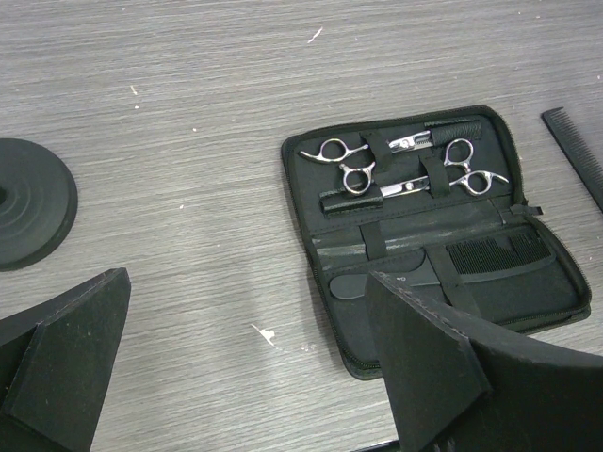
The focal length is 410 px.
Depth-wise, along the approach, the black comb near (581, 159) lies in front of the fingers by 23 cm.
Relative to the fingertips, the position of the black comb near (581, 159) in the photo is higher.
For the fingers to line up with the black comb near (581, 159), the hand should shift 33 cm right.
